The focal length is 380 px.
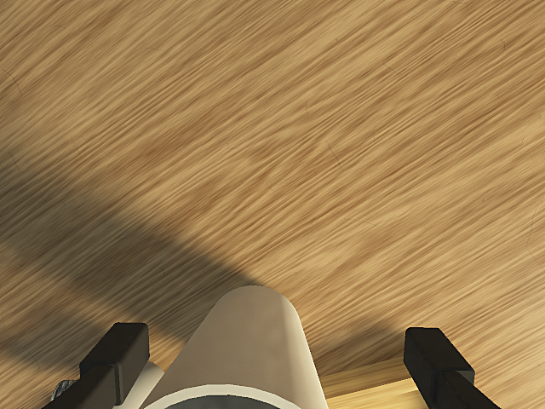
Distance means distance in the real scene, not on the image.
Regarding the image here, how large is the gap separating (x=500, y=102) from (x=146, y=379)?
20.7 centimetres

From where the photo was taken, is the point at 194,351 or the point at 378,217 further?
the point at 378,217

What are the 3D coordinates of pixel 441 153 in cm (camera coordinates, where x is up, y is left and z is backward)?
(2.4, -7.9, -17.9)

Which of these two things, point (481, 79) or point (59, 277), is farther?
point (59, 277)

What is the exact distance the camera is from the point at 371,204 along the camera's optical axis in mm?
185

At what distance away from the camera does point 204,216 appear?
7.43 inches

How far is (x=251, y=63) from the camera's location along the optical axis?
0.175 m

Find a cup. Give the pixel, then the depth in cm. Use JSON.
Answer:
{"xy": [243, 359], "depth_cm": 11.5}

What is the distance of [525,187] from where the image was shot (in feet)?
0.593

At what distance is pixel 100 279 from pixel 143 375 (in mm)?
53

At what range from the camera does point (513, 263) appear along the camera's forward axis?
0.615 ft

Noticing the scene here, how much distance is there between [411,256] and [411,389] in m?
0.062

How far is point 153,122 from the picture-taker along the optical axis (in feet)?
0.595

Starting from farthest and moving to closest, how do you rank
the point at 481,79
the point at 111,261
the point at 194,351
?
the point at 111,261 → the point at 481,79 → the point at 194,351

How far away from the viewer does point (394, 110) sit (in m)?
0.177

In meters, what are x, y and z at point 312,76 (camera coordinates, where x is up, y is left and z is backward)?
(0.058, -0.018, -0.175)

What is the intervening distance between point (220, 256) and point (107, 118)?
0.279 feet

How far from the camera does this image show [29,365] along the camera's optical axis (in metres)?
0.206
